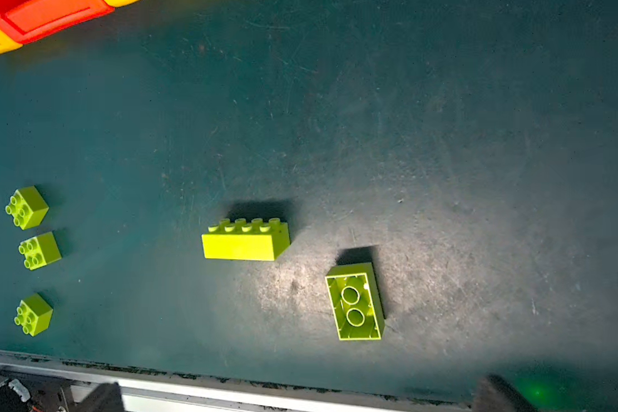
**To avoid crossing, the arm entering from the image's right edge should take which object, the small lime brick at x=39, y=249 or the lime green lego at x=351, y=279?**
the lime green lego

**If I crop the image to keep only what lies right of the gripper, will the small lime brick at x=39, y=249 still be in the crop?**
no

**If the camera focused exactly on the lime green lego at x=351, y=279, would the small lime brick at x=39, y=249 be blurred because it lies in front of the focus or behind the focus?**
behind the focus

